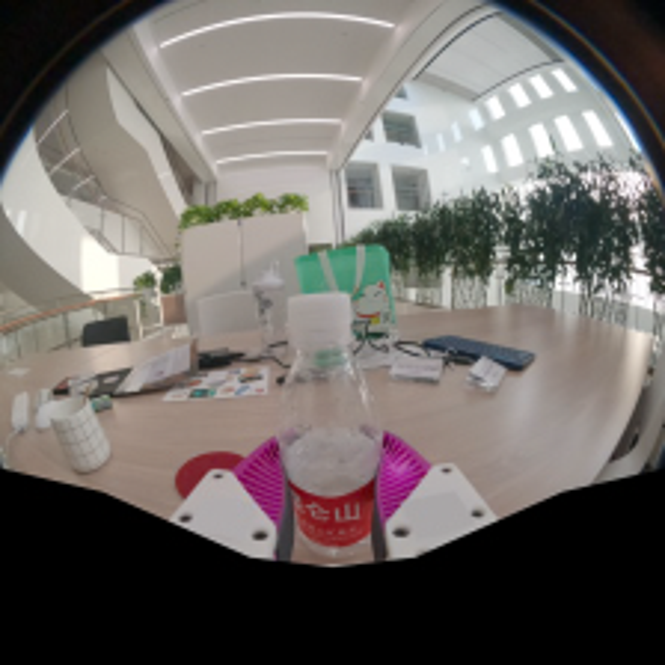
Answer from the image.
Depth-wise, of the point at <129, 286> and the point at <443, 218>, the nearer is the point at <443, 218>.
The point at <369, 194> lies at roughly 5.67 m from the camera.
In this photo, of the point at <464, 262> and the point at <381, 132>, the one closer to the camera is the point at <464, 262>.
